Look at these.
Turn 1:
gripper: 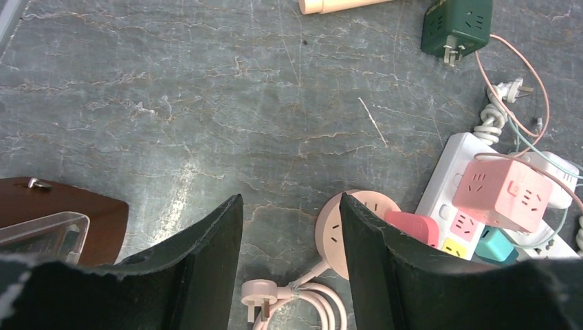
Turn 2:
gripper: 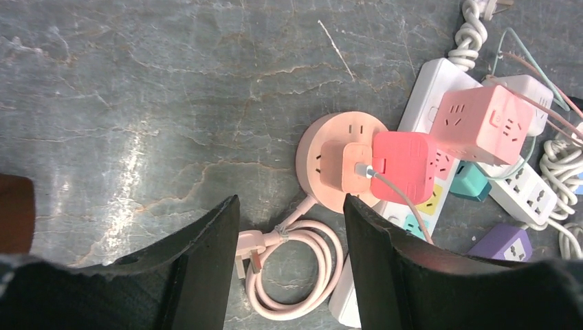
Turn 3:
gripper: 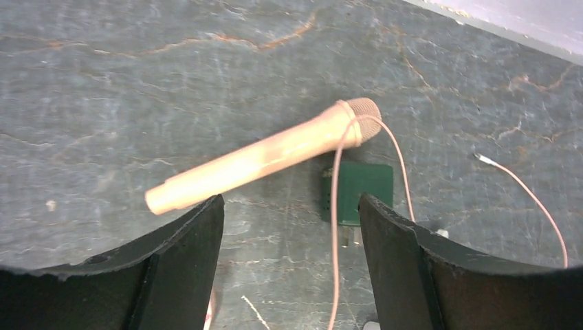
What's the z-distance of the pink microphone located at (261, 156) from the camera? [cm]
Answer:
~27.7 cm.
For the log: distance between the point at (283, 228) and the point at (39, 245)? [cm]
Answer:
~22.7 cm.
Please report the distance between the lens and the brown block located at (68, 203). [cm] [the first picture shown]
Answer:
~24.2 cm.
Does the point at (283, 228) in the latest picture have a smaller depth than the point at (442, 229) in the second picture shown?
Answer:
Yes.
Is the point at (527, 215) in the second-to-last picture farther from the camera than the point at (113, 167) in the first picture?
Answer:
Yes.
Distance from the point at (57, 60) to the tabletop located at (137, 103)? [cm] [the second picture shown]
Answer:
~6.1 cm.
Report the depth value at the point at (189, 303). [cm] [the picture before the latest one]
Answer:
~7.7 cm.
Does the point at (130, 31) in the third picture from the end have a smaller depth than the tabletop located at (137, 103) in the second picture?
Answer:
No.
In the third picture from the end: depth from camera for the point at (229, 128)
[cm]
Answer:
~32.2 cm.
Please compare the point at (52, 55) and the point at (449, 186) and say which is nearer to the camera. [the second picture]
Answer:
The point at (52, 55).
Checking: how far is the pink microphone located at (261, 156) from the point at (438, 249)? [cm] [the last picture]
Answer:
~21.1 cm.
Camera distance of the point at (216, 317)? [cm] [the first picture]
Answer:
~9.6 cm.
